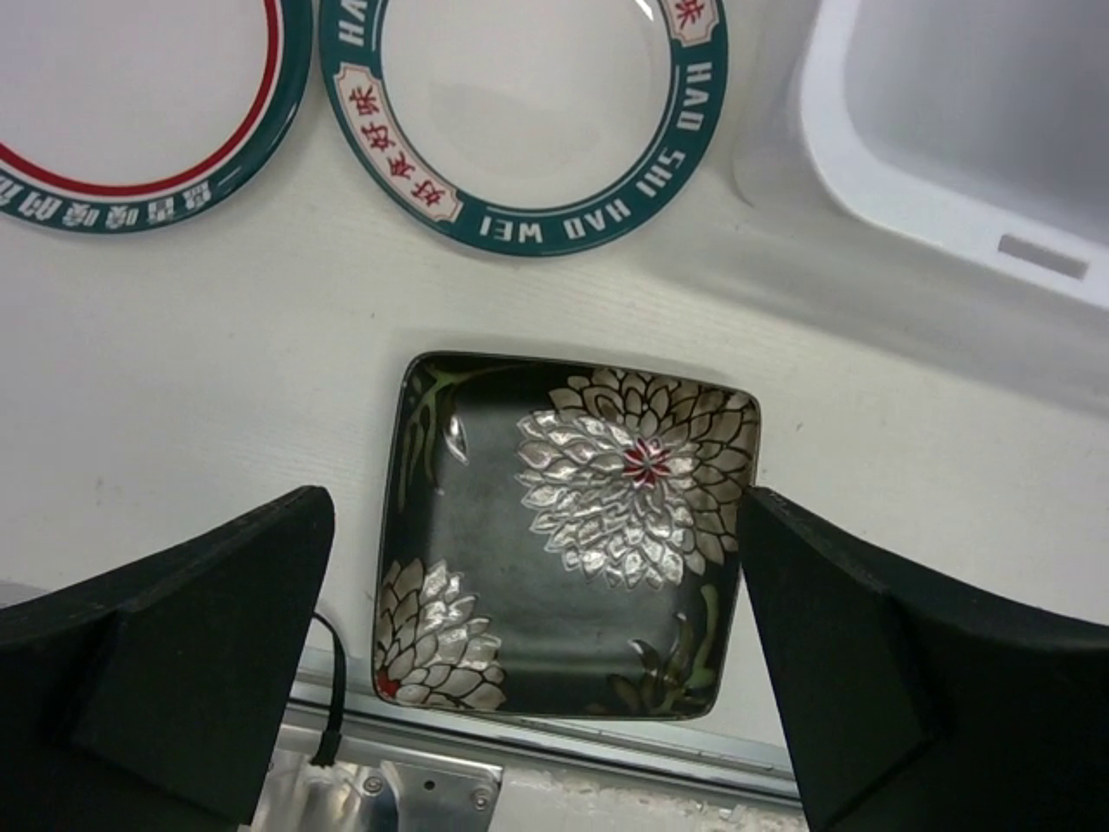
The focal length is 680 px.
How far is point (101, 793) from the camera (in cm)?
7.7
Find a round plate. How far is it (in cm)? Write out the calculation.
Location: (532, 129)
Opposite edges: (343, 128), (714, 128)
Apparent size = 714 − 343 = 371 px
True size ≈ 18.2 cm
Depth = focal length × true size / apparent size = 680 × 18.2 / 371 = 33.4 cm
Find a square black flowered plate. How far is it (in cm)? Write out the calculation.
Location: (560, 579)
Opposite edges: (545, 715), (583, 367)
Apparent size = √((583 − 545)² + (715 − 367)²) = 350 px
True size ≈ 19.0 cm
Depth = focal length × true size / apparent size = 680 × 19.0 / 350 = 36.9 cm
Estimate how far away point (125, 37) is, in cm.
31.5
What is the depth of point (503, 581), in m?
0.36
